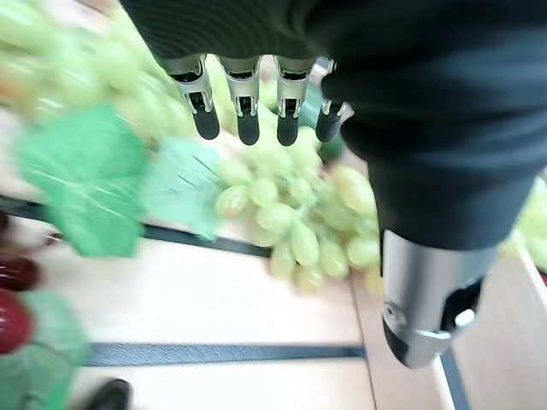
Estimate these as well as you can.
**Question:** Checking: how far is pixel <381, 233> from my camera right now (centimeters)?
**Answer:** It's about 8 cm away.

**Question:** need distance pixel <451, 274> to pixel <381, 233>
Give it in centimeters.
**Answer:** Close to 2 cm.

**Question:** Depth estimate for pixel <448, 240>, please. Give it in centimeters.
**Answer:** It's about 6 cm away.

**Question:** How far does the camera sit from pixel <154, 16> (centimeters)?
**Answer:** Around 7 cm.

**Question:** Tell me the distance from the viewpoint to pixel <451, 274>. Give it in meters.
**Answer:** That's 0.07 m.

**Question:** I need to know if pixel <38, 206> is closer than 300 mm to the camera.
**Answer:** yes

